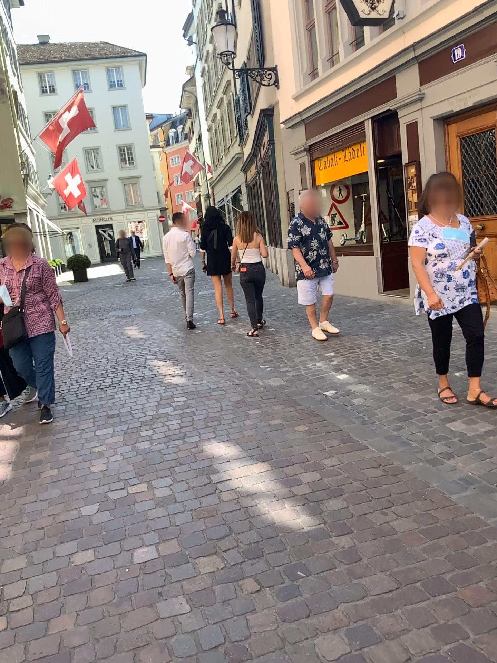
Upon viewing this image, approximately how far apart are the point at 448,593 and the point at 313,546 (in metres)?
0.56

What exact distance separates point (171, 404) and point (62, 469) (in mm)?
1268

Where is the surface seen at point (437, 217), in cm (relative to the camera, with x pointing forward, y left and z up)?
(368, -125, 74)

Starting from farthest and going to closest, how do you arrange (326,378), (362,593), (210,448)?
(326,378)
(210,448)
(362,593)

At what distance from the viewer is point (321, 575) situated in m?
2.12

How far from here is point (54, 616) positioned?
80.4 inches

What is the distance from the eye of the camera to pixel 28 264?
4.29 meters

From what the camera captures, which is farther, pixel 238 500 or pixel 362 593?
pixel 238 500

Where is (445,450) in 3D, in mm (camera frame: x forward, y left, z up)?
(3131, -1105, -683)

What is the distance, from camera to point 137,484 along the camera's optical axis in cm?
305

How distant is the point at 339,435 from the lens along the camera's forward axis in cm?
354

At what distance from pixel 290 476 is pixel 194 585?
38.7 inches

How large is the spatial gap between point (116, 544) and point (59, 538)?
30 centimetres

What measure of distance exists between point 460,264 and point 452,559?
2.07m

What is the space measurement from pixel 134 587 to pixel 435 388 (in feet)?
9.34

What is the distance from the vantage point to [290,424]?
381 cm

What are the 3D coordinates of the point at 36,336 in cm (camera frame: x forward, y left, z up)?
(435, 167, -6)

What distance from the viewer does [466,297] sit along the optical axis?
3.68 metres

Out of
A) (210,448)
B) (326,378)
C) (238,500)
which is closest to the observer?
(238,500)

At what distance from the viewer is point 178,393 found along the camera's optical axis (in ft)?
15.7

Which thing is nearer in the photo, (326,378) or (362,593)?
(362,593)

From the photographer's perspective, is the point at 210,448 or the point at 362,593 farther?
the point at 210,448

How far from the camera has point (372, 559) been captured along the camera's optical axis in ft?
7.18
